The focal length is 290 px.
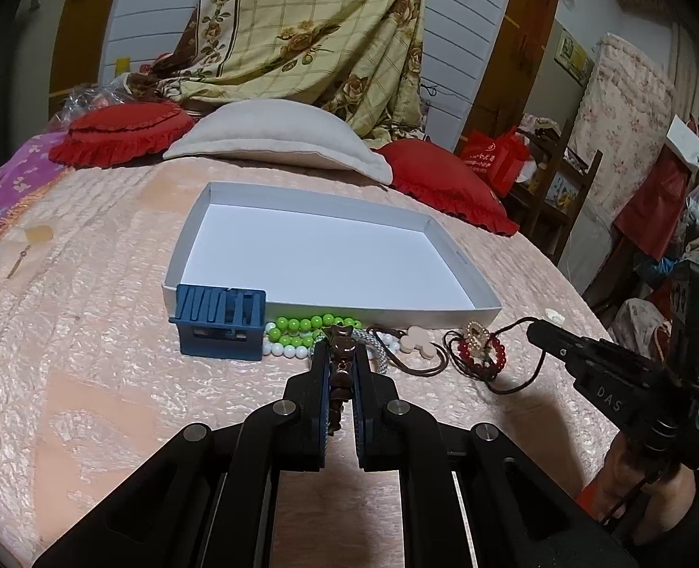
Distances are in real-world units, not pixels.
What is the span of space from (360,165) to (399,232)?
16.6 cm

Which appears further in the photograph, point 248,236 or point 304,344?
point 248,236

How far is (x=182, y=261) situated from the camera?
23.7cm

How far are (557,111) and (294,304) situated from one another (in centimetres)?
193.0

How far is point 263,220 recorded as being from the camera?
343mm

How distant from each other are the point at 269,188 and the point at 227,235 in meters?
0.095

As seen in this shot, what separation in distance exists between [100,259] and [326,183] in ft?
1.277

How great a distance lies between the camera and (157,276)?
0.224 m

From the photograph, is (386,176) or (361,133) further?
(361,133)

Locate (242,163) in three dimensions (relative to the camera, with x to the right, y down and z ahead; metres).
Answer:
(-0.195, -0.223, 0.473)

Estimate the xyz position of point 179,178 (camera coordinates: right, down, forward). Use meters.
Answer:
(-0.255, -0.160, 0.361)

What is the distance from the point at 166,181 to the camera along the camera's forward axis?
0.341 meters

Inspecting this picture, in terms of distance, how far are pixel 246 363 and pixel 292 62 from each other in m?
1.037

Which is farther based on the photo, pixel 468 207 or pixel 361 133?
pixel 361 133

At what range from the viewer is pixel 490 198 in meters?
0.594

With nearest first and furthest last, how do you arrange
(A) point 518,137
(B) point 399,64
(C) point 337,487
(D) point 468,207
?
(C) point 337,487, (D) point 468,207, (B) point 399,64, (A) point 518,137

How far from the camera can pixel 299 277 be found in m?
0.281

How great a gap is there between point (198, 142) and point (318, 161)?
0.739ft

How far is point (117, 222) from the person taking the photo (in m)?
0.248

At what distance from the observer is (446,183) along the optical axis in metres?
0.588

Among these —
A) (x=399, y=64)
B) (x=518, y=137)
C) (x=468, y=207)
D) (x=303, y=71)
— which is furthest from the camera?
(x=518, y=137)

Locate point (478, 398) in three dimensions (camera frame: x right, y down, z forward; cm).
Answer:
(11.6, 10.2, 22.6)

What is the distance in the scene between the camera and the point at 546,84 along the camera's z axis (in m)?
1.068
